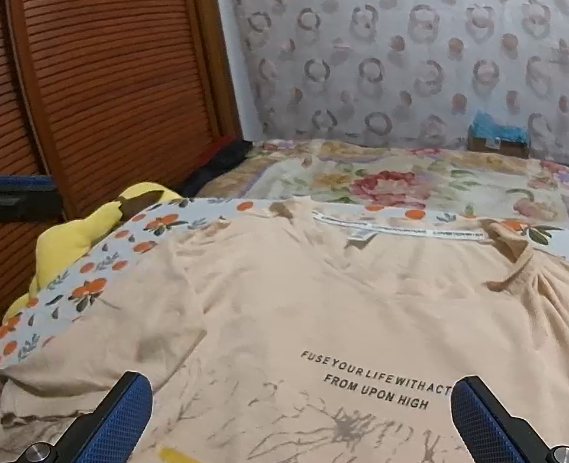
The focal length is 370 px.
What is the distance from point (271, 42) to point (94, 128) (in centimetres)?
149.5

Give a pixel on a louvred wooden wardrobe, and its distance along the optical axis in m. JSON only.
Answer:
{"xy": [104, 57], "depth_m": 0.871}

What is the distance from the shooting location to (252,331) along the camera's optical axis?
9.62 inches

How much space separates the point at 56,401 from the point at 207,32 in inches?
53.12

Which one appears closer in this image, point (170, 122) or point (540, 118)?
point (170, 122)

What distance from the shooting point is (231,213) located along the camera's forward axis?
1.392ft

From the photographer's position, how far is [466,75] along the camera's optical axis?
1663mm

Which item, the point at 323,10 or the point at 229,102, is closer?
the point at 323,10

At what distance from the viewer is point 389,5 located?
5.409 ft

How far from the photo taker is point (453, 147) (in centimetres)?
188.0

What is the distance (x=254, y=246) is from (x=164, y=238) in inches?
4.98

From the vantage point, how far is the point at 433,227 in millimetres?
318

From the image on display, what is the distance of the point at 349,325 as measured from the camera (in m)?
0.232

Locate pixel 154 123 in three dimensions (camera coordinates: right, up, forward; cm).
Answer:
(-41.7, 35.4, 108.9)

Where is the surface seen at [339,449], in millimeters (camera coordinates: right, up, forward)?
(26, -107, 155)

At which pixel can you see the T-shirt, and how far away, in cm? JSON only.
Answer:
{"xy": [341, 294], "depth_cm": 26.1}

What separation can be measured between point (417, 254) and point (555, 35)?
1.945 m

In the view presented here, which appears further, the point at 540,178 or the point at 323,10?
the point at 323,10

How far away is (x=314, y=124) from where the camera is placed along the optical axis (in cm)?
218.5
